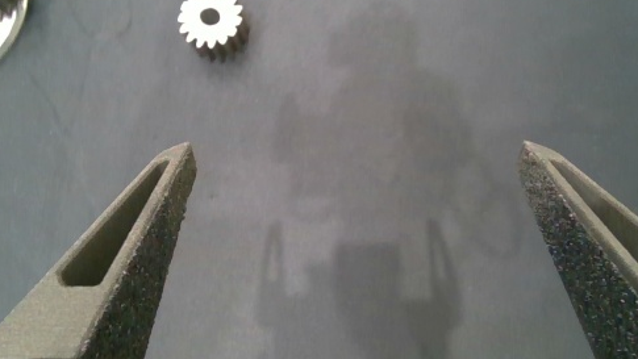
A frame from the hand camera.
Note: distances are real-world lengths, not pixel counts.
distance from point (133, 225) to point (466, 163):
23.2 cm.
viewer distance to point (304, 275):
27.8 cm.
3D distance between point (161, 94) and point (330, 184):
13.5 cm.
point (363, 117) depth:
29.0 cm.
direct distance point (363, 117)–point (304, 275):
11.2 cm.
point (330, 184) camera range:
28.5 cm.
